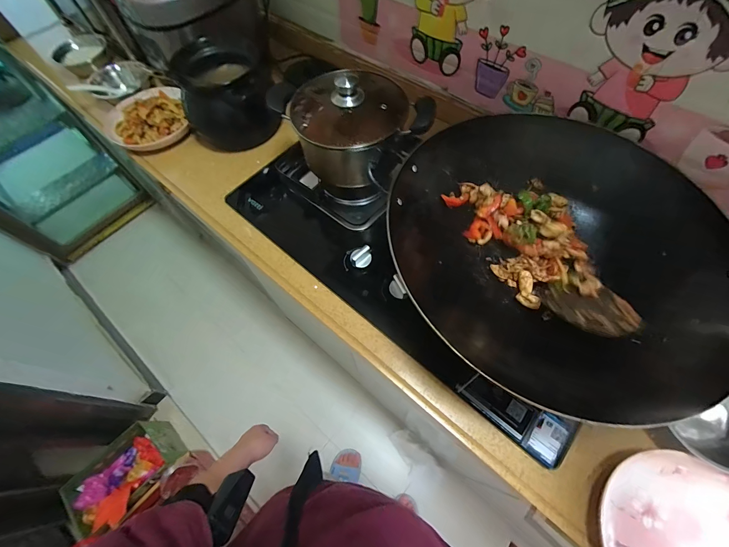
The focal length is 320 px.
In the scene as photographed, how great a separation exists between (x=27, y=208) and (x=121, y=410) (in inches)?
34.43

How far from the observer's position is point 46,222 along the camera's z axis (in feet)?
4.291

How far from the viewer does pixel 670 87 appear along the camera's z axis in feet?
1.538

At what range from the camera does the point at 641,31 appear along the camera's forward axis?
1.470ft

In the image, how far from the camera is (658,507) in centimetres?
40.3

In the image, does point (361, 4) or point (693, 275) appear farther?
point (361, 4)

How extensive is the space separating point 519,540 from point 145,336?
5.355 ft

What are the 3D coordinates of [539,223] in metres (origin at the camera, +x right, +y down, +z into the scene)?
(0.273, -0.078, 0.497)

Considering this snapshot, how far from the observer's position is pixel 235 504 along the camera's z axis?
0.341 metres

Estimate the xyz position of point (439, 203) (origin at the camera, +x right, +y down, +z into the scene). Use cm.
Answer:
(11.7, -10.9, 49.9)

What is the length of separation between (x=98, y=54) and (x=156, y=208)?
0.808m

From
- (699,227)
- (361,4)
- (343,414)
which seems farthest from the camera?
(343,414)

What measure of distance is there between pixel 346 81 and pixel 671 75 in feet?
1.554

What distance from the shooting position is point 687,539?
0.388m

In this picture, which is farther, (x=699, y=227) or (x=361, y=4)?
(x=361, y=4)

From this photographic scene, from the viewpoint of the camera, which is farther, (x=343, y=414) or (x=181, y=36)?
(x=343, y=414)

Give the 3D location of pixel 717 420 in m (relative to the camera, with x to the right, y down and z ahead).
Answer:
(0.497, 0.207, 0.449)

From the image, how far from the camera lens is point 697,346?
0.379 m

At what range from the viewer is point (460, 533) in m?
1.002

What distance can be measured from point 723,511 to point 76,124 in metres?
2.135

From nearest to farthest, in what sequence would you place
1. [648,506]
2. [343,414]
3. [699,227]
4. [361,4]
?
1. [648,506]
2. [699,227]
3. [361,4]
4. [343,414]

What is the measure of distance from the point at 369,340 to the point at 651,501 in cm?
41.8

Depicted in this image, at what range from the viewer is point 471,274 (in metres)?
0.498
